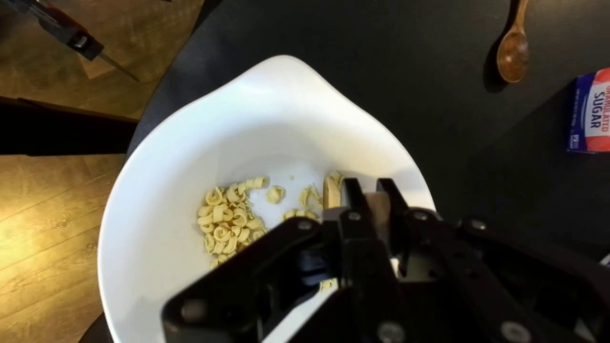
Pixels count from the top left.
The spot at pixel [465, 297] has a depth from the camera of 3.2 in.
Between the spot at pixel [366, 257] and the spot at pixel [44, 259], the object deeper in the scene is the spot at pixel [44, 259].
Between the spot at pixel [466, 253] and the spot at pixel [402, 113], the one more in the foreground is the spot at pixel [466, 253].
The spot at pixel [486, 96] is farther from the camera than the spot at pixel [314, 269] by 12.6 in.
